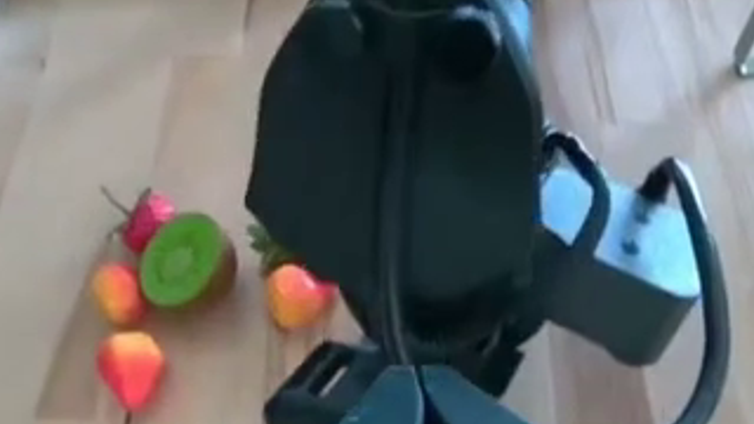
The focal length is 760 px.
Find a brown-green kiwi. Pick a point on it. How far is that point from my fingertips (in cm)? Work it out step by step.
Where the fingertips would meet: pixel (428, 391), depth ≈ 10.9 cm
Brown-green kiwi: pixel (189, 250), depth ≈ 38.1 cm
Ahead = object depth − fingertip depth = 38.1 − 10.9 = 27.2 cm
Right of the fingertips ≈ -9.3 cm
Down from the fingertips ≈ -2.4 cm
Straight-line distance = √(ahead² + right² + down²) = √(27.2² + (-9.3)² + (-2.4)²) = 28.8 cm
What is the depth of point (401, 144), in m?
0.151
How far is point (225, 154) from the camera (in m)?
0.455
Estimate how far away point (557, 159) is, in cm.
25.5
